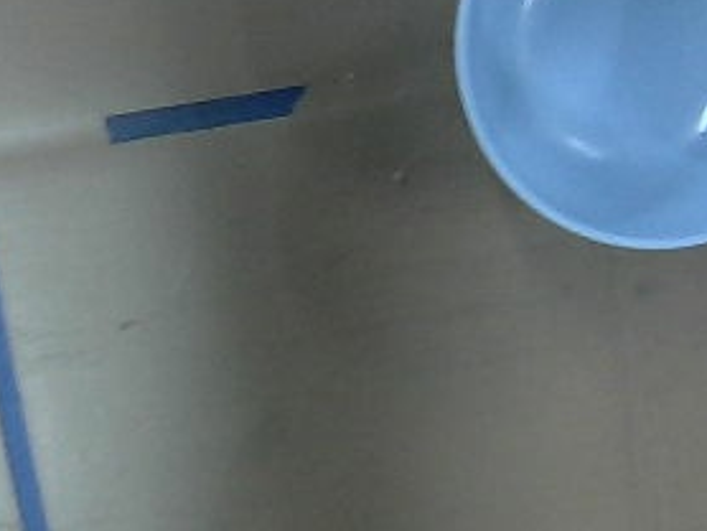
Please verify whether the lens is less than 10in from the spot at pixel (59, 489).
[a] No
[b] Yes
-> a
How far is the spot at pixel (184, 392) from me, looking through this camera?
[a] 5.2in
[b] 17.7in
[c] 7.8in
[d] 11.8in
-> b
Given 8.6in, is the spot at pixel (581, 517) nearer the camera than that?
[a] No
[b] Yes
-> a
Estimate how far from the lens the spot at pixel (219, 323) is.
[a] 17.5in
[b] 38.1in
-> a
